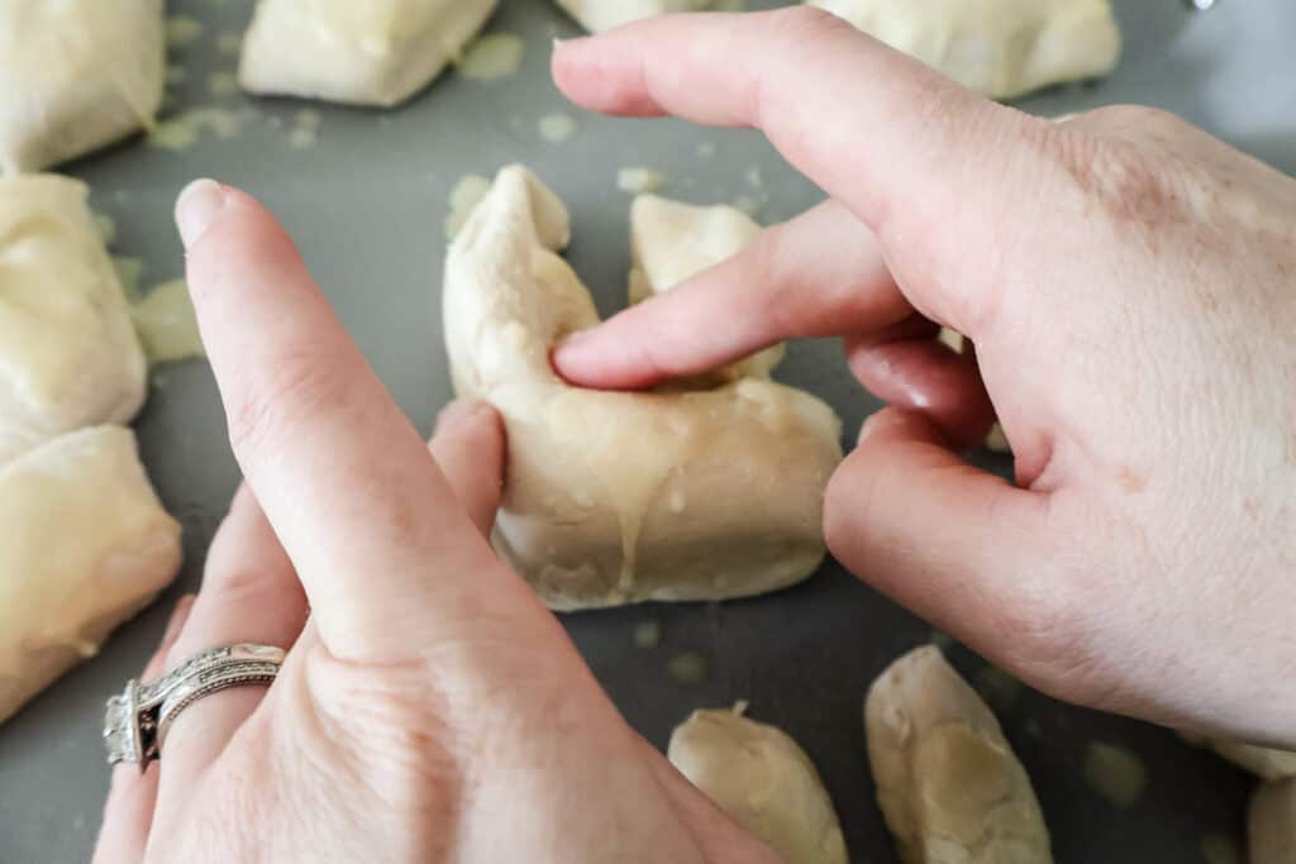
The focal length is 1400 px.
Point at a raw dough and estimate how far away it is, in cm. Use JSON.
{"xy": [623, 447], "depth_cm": 21.3}
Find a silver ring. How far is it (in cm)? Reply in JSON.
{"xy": [176, 695], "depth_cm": 17.0}
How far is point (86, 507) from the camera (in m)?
0.223
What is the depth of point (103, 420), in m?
0.239
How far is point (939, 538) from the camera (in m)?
0.173
